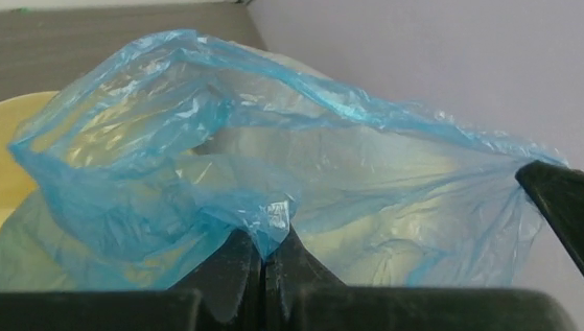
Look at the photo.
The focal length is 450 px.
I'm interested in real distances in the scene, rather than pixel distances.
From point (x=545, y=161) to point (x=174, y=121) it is 0.208 m.
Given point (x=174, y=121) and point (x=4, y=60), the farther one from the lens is point (x=4, y=60).
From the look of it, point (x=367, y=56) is 0.840 m from the camera.
